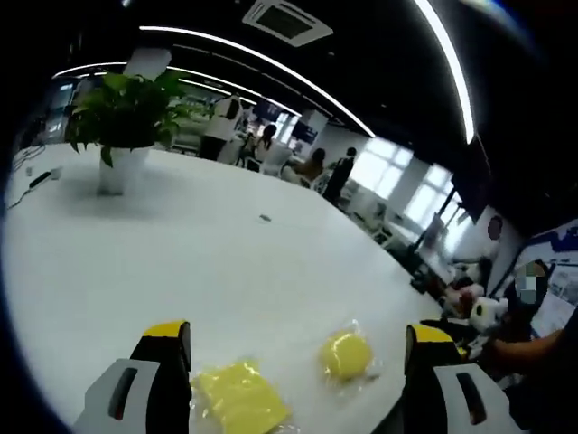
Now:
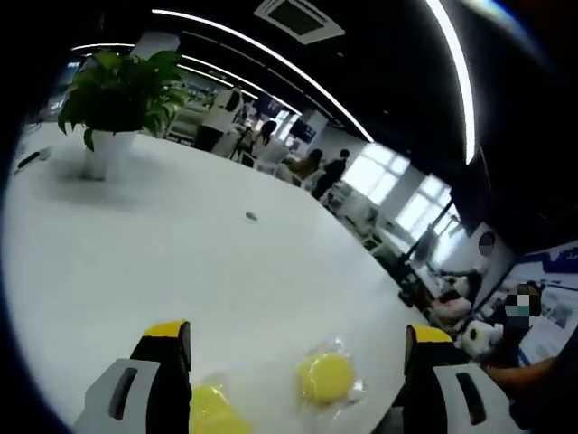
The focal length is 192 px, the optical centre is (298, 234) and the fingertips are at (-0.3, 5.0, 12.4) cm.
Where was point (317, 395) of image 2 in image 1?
[340, 371]
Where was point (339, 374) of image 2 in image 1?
[358, 352]
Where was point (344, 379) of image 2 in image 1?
[362, 357]
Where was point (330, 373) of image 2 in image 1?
[350, 351]
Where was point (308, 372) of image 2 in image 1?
[331, 349]
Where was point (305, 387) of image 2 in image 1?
[329, 364]
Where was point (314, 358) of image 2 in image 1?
[335, 338]
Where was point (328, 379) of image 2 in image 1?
[349, 356]
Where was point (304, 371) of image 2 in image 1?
[327, 349]
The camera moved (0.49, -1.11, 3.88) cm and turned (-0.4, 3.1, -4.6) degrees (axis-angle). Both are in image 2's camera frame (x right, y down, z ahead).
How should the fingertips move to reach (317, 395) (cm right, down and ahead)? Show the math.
Same point in image 1: (340, 371)
Lens distortion: too large to triangulate
Estimated depth ≈ 17.9 cm
Right of the camera ≈ 2.4 cm
Down from the camera ≈ 20.5 cm
From the fingertips = (right, down, depth) − fingertips = (2.4, 20.5, 17.9) − (-0.3, 5.0, 12.4) = (2.7, 15.5, 5.5) cm
Would the fingertips close on that exact spot? no
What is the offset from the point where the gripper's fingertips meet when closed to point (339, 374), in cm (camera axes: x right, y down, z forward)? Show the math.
Same point in image 1: (358, 352)
Lens distortion: too large to triangulate
Estimated depth ≈ 21.4 cm
Right of the camera ≈ 5.7 cm
Down from the camera ≈ 19.8 cm
From the fingertips = (right, down, depth) − fingertips = (5.7, 19.8, 21.4) − (-0.3, 5.0, 12.4) = (6.0, 14.8, 9.0) cm
Would the fingertips close on that exact spot? no
